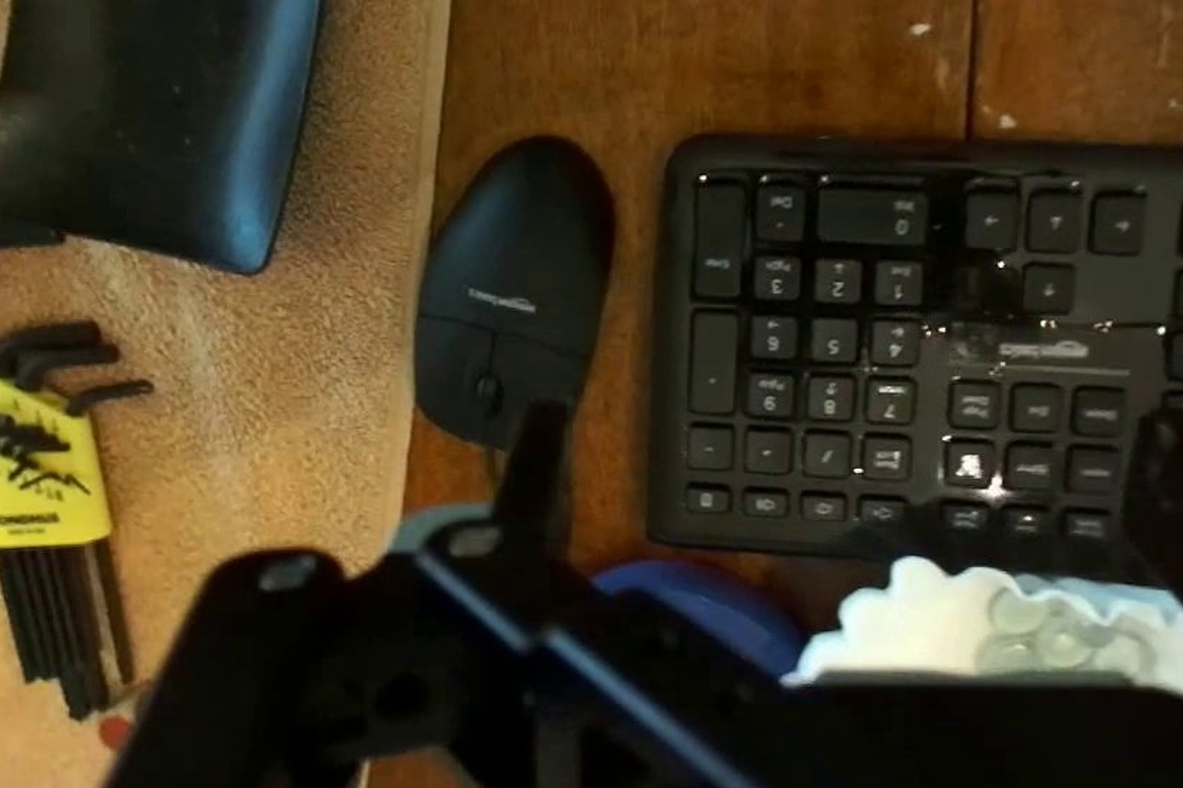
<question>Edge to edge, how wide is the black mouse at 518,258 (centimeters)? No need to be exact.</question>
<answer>6 cm</answer>
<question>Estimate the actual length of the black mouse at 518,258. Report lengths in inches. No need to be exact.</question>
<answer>4 in</answer>
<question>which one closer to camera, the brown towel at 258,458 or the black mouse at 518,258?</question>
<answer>the black mouse</answer>
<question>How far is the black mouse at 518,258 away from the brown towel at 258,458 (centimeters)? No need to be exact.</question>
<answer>13 cm</answer>
